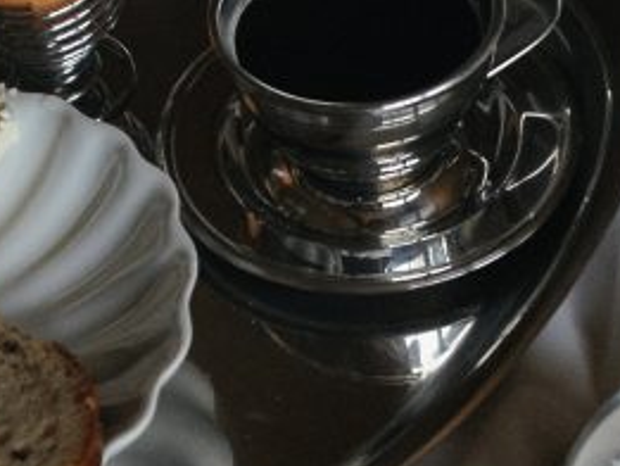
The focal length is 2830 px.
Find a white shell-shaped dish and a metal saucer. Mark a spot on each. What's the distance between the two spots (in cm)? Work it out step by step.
White shell-shaped dish: at (3, 246), depth ≈ 72.8 cm
Metal saucer: at (386, 224), depth ≈ 72.4 cm
Gap across the image ≈ 9.8 cm
Depth gap = 72.8 − 72.4 = 0.4 cm
Straight-line distance = √(gap across the image² + depth gap²) = √(9.8² + 0.4²) = 9.8 cm
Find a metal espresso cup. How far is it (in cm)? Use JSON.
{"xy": [371, 43], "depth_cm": 71.0}
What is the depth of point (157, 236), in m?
0.707
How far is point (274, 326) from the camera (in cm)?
71.2
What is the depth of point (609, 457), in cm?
63.4
